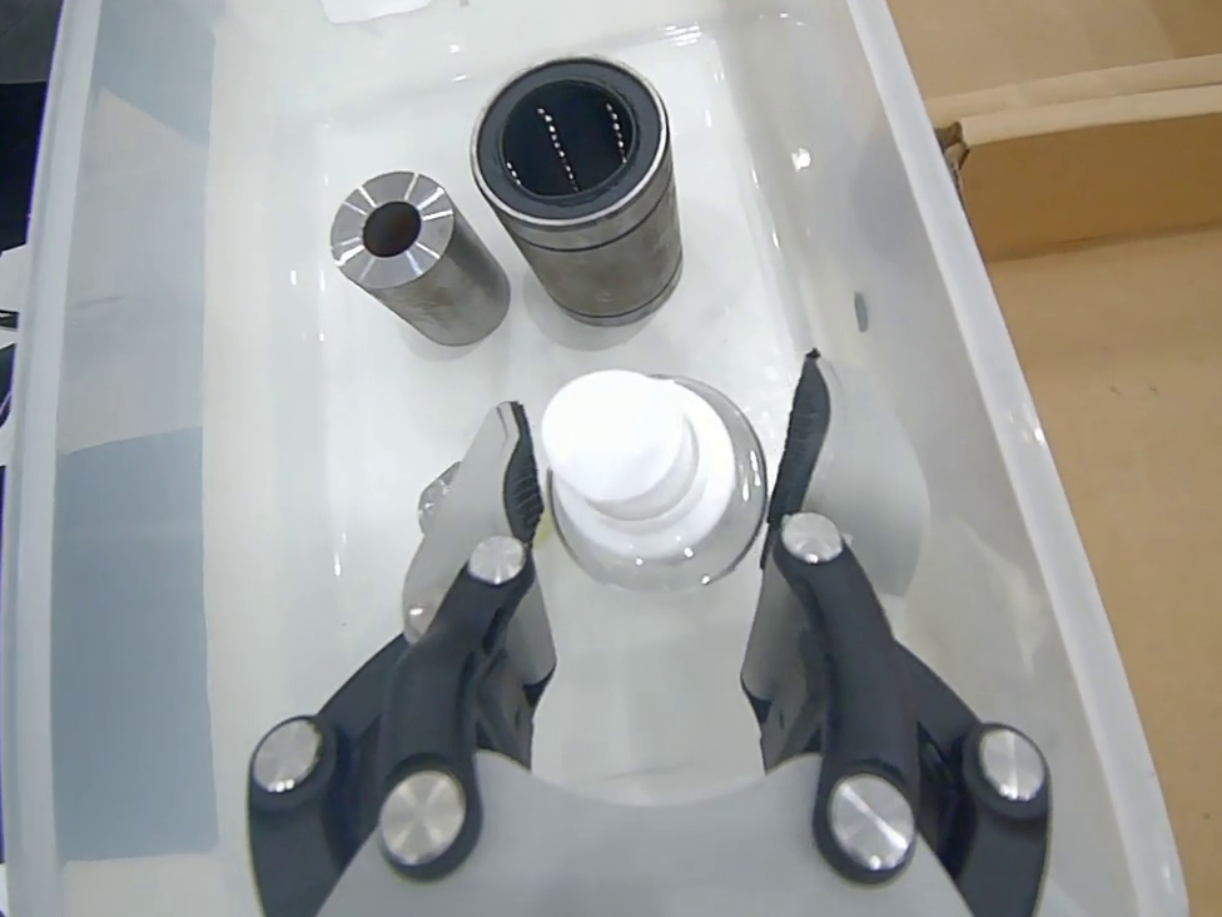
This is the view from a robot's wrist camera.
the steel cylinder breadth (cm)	3.5
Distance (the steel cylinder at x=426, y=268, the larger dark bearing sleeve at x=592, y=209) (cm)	5.6
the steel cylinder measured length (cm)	5.9
